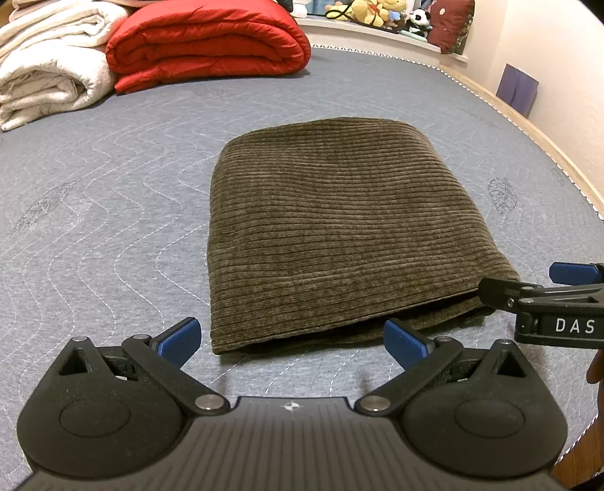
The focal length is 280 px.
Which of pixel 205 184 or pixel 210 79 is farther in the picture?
pixel 210 79

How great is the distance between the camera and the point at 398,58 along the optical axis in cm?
108.4

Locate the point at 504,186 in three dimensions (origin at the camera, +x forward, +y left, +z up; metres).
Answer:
(0.448, -0.432, 0.141)

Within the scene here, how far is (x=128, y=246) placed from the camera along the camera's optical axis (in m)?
0.298

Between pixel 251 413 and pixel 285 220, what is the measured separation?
0.190m

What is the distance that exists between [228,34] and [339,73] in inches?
15.02

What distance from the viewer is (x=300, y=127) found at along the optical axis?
0.309 m

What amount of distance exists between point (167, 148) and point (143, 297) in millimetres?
293

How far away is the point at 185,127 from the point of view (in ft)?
1.572

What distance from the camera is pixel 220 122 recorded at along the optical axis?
1.621 ft

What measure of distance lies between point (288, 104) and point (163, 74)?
0.400 meters

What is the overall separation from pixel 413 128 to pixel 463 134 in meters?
0.436

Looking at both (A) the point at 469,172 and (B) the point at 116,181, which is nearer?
(B) the point at 116,181

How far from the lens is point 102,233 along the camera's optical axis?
0.306 meters

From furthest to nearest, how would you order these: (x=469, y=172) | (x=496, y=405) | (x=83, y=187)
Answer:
(x=469, y=172), (x=83, y=187), (x=496, y=405)

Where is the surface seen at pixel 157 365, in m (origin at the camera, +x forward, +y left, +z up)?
(0.076, 0.043, -0.035)

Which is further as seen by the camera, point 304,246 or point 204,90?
point 204,90

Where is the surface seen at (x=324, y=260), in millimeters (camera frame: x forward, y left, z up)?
(222, -24, -4)

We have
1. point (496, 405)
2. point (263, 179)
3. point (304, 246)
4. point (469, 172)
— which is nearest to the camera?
point (496, 405)

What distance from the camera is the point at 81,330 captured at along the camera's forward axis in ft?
0.744

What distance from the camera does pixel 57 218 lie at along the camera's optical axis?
31.6cm

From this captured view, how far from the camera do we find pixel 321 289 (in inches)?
8.18

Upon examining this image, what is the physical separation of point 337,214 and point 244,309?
0.380 ft
